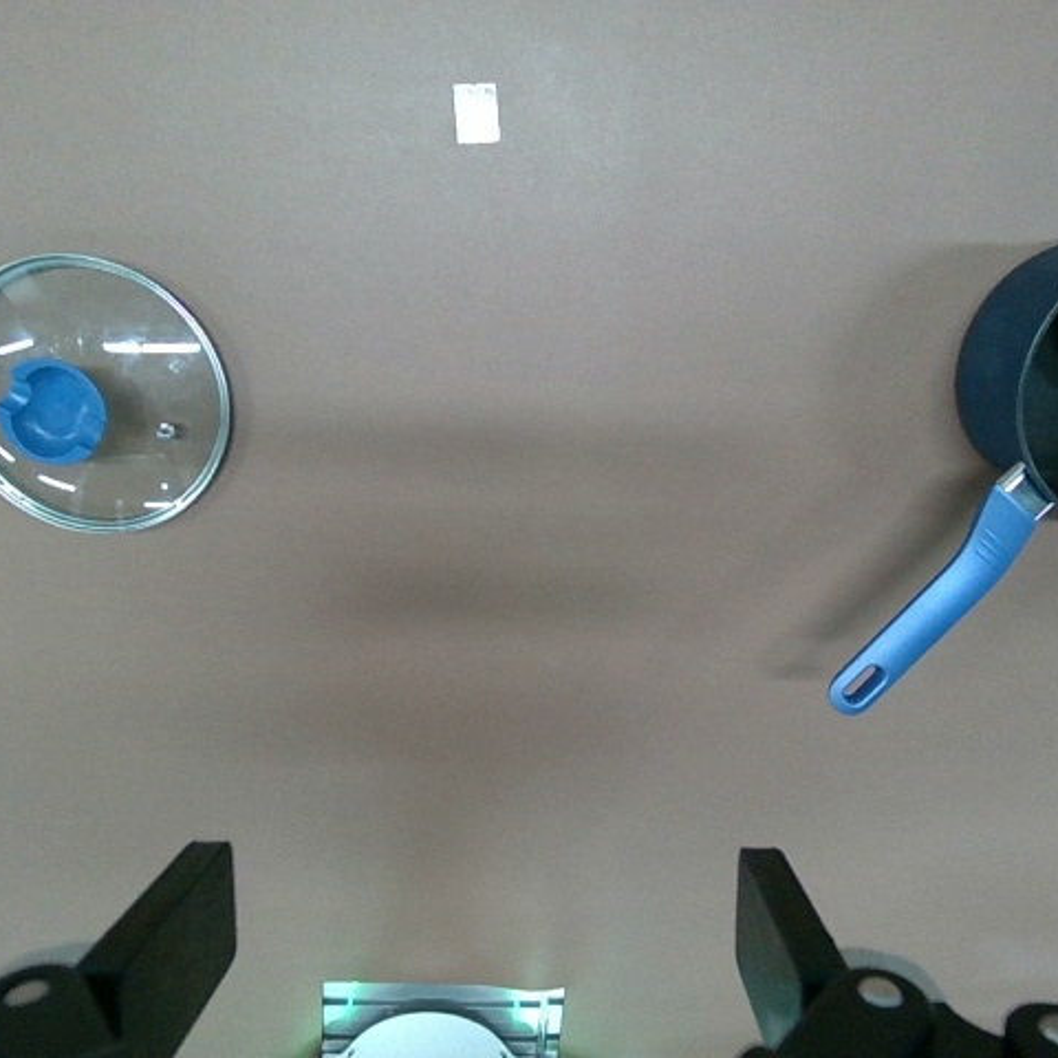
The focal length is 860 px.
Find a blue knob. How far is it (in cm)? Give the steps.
Position in the image: (49, 413)
Edge pixels: (9, 393), (102, 433)
Size in pixels = sqrt((102 - 9)**2 + (433 - 393)**2) = 101 px
True size ~ 5.4 cm
Depth = focal length * true size / size in pixels = 860 * 5.4 / 101 = 46.0 cm
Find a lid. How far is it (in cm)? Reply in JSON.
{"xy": [84, 386], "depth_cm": 47.6}
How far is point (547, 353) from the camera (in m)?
0.526
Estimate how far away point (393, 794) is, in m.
0.623
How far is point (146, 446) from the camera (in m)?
0.529
